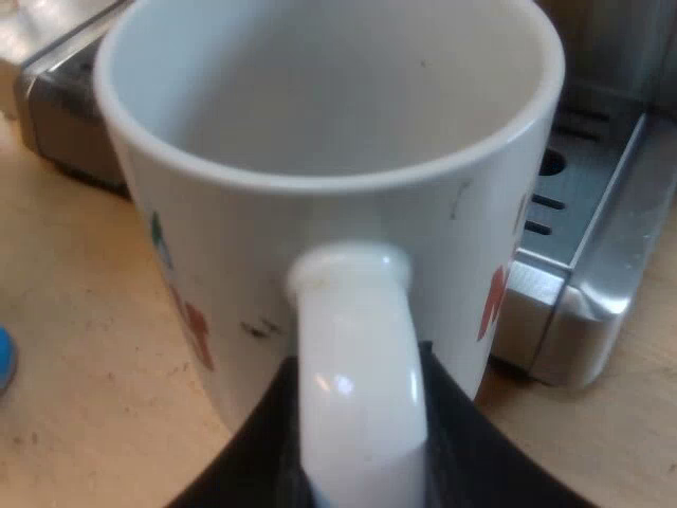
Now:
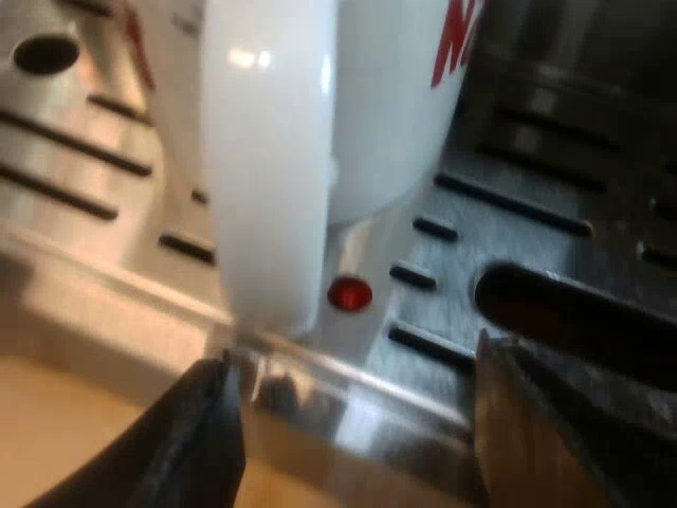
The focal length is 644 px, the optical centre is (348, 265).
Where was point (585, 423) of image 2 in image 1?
on the gripper
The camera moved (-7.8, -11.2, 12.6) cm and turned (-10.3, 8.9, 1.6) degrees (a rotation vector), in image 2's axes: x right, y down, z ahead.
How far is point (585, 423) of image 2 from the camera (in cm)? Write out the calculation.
In image 1: it moves with the camera, so can't triangulate
Estimated depth ≈ 9.0 cm
